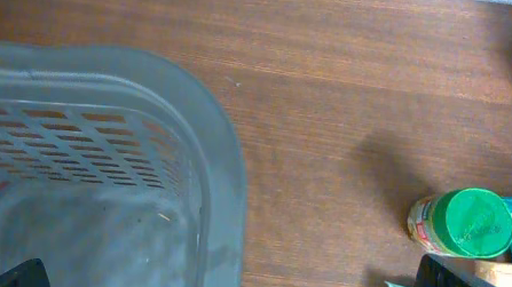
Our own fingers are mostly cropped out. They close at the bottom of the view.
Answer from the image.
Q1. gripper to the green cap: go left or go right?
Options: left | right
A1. right

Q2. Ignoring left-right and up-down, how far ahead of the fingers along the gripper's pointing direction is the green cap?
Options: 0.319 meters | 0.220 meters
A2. 0.220 meters

